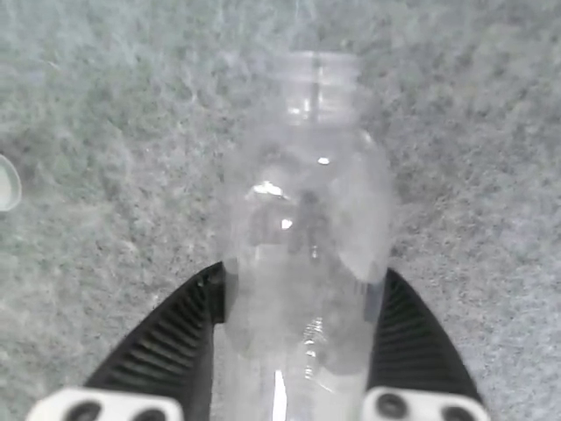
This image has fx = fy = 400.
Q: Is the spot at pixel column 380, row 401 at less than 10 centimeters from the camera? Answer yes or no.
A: Yes
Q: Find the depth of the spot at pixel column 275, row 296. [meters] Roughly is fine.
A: 0.13 meters.
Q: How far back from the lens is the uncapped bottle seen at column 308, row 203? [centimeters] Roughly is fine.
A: It's roughly 12 centimeters from the lens.
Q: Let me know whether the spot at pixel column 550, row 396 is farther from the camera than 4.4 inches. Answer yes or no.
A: Yes
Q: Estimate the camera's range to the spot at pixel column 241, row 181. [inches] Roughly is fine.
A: Approximately 5 inches.
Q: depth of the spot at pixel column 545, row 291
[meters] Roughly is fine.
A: 0.15 meters.
